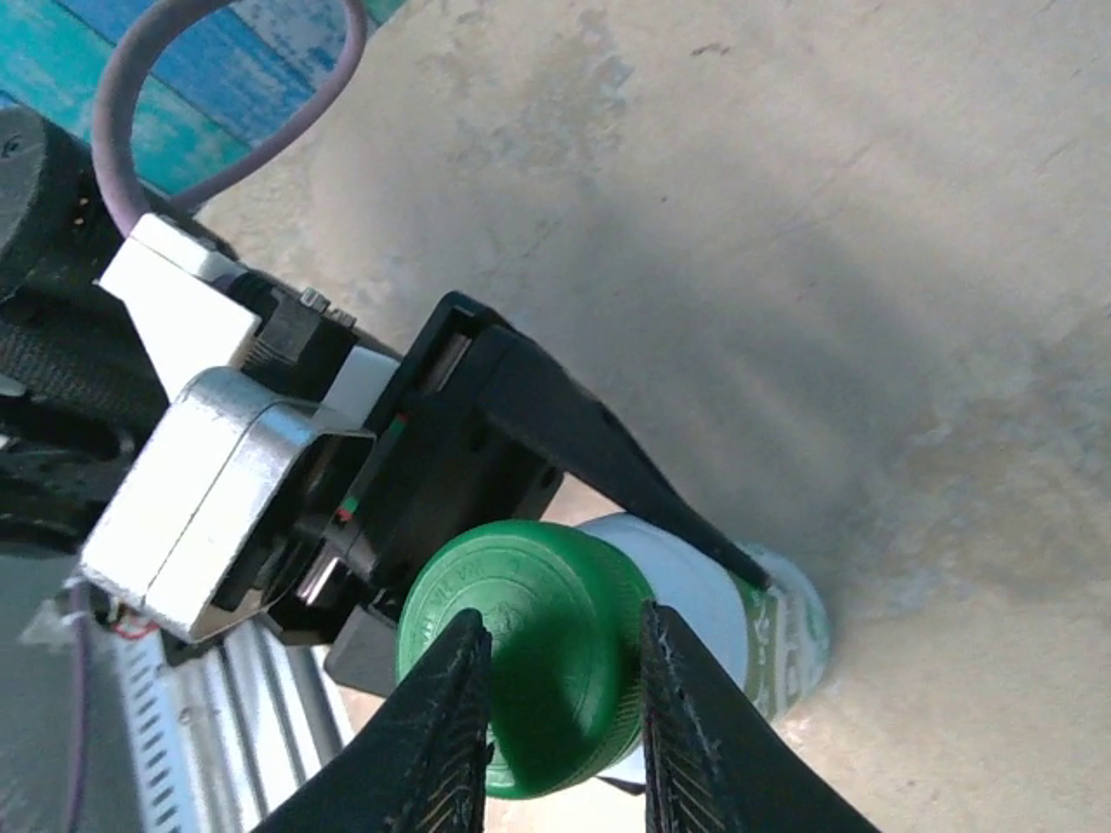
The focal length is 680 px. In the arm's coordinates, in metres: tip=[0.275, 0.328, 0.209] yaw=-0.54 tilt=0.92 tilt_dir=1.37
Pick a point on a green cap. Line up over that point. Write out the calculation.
Green cap: pixel (558, 597)
Spot straight below the gripper: (566, 644)
Error right in the image ≈ -0.001 m
Error up in the image ≈ 0.007 m
Image right, in the arm's axes = (cos(yaw), sin(yaw)) = (cos(-0.54), sin(-0.54)) = (0.858, -0.514)
Image up, in the arm's axes = (-sin(yaw), cos(yaw)) = (0.514, 0.858)
Move = error right × image right + error up × image up = -0.001 × (0.858, -0.514) + 0.007 × (0.514, 0.858) = (0.003, 0.007) m
Goal = tip + move = (0.275, 0.328) + (0.003, 0.007) = (0.278, 0.335) m
Distance to move = √(0.003² + 0.007²) = 0.008 m
Lined up before moving (within 0.02 m)? 0.008 < 0.02, so yes
